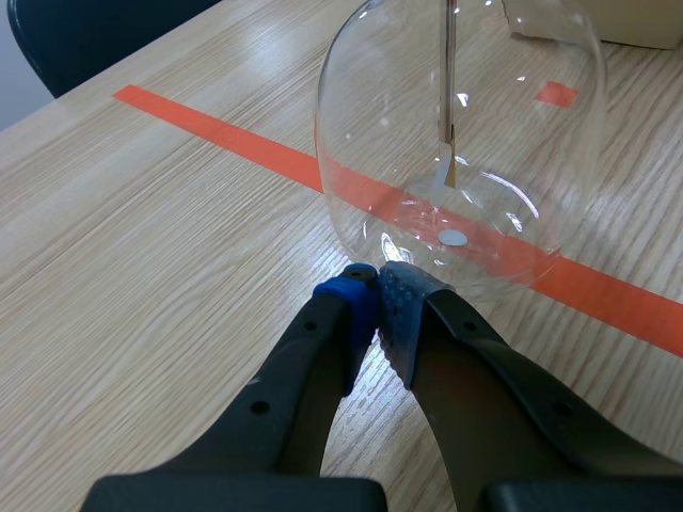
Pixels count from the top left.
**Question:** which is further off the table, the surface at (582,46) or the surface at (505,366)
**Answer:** the surface at (505,366)

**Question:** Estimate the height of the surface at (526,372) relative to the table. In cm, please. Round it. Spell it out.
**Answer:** seven centimetres

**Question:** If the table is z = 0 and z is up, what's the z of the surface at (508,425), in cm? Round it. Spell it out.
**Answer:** six centimetres

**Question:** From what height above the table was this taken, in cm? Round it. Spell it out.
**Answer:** fourteen centimetres

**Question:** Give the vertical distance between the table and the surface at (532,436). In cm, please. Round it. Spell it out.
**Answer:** seven centimetres

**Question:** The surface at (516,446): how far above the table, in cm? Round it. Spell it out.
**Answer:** six centimetres

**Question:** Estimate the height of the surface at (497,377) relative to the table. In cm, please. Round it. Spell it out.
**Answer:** seven centimetres

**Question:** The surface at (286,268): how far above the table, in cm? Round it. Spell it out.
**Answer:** zero centimetres

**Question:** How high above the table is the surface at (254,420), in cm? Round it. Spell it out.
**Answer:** eight centimetres

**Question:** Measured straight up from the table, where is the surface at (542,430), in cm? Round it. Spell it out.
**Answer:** seven centimetres

